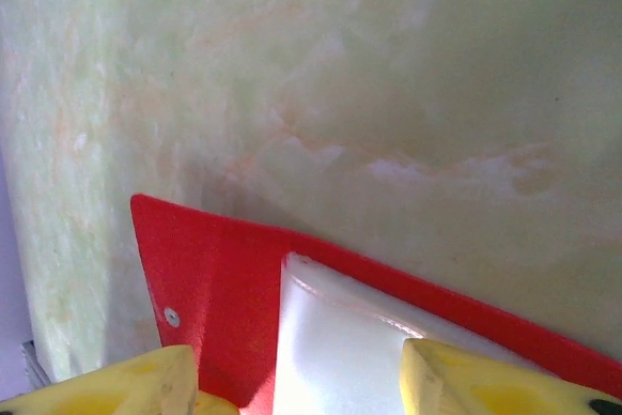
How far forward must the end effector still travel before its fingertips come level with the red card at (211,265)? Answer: 6.0 cm
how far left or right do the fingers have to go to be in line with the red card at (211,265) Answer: 3.1 cm left
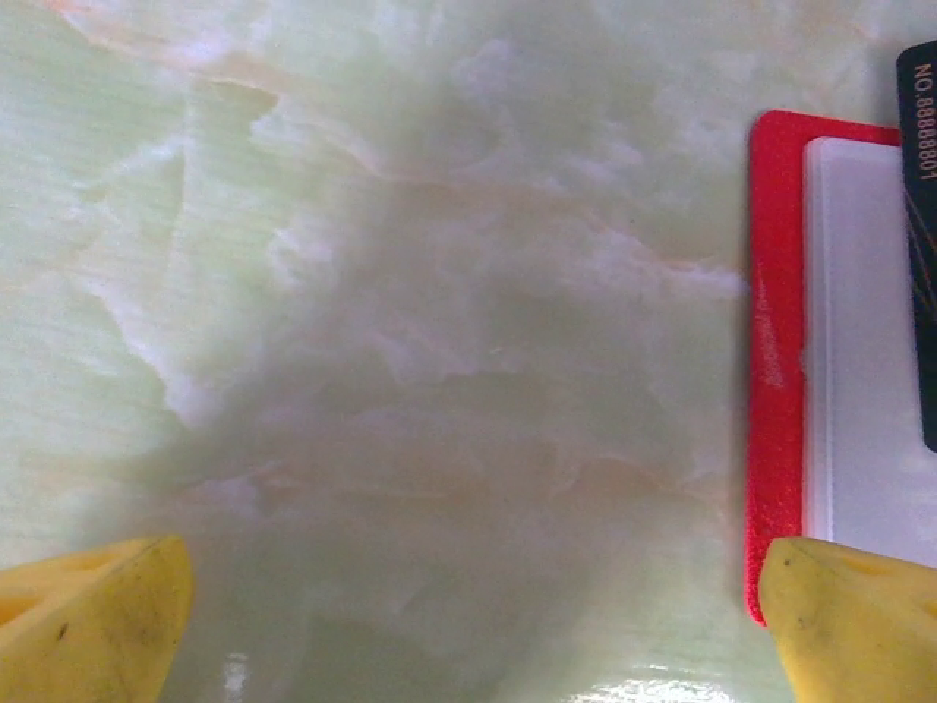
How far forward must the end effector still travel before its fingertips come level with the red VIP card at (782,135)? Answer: 6.3 cm
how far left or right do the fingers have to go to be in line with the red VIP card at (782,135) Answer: 6.5 cm right
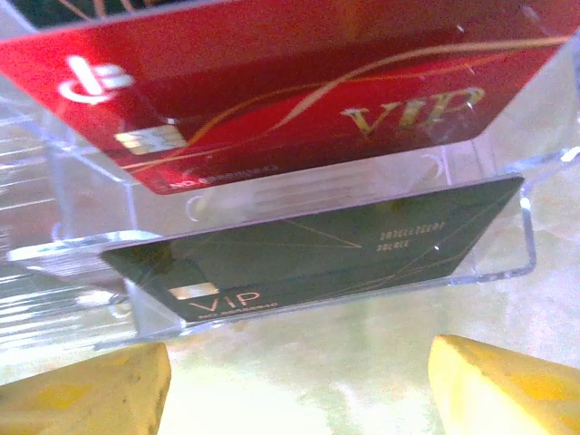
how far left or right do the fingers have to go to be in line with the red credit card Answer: 1.4 cm left
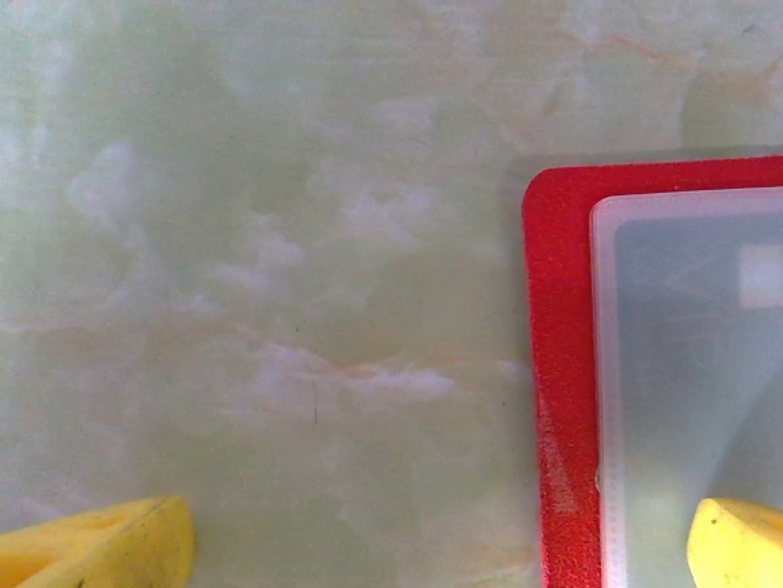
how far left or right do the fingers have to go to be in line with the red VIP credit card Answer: 2.1 cm right
